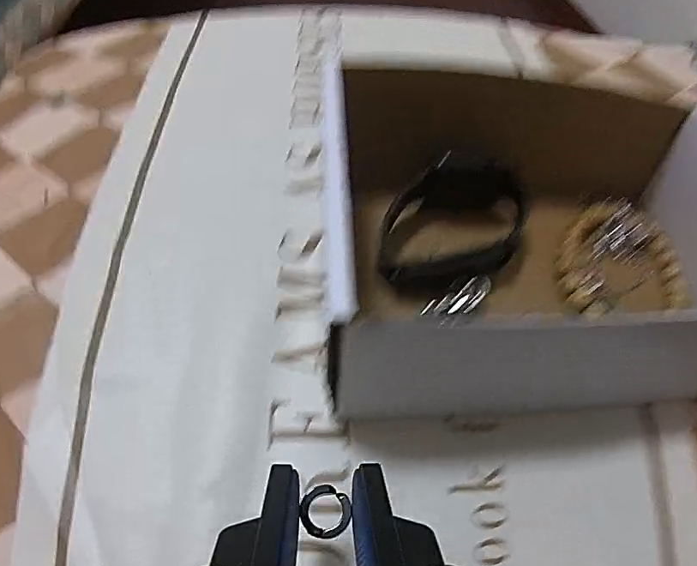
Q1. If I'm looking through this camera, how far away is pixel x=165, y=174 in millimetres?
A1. About 254 millimetres.

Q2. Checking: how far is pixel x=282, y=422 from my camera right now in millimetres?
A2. That's 182 millimetres.

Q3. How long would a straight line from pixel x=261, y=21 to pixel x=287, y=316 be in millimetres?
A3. It's about 258 millimetres.

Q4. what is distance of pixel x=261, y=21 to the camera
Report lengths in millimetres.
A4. Around 353 millimetres.

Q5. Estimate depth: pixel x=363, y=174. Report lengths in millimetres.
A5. Maybe 242 millimetres.

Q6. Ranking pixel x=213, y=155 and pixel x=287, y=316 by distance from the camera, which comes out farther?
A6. Pixel x=213, y=155 is the farther one.

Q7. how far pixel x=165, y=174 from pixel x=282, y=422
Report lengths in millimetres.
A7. That's roughly 145 millimetres.

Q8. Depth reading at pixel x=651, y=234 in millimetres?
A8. Maybe 239 millimetres.

